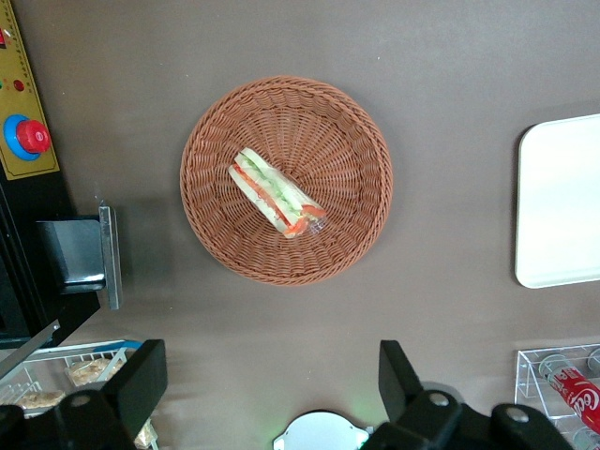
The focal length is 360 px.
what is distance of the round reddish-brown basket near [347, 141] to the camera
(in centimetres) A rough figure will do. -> 52 cm, roughly.
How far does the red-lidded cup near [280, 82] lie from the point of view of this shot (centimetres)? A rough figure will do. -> No red-lidded cup in view, so I can't say.
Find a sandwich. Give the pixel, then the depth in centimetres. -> [275, 193], 46 cm
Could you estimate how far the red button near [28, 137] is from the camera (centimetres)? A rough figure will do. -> The camera is 46 cm from the red button near [28, 137].
